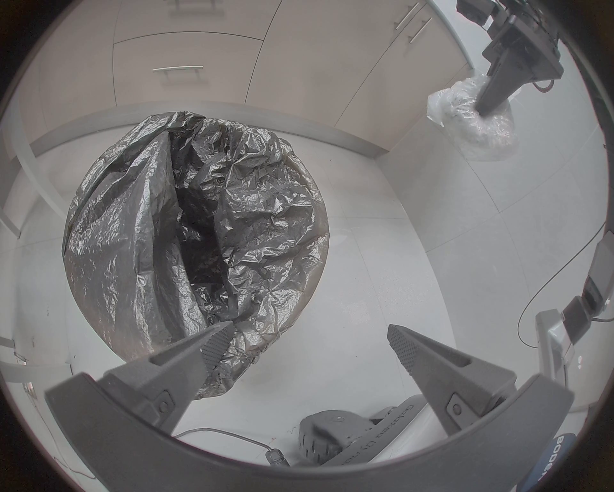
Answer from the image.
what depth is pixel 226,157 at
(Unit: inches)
approximately 6.1 in
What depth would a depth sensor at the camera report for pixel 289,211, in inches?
approximately 5.9 in
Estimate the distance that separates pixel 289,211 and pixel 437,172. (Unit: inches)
approximately 33.3 in
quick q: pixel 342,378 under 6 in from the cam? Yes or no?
no
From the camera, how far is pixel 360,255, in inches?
approximately 20.3 in
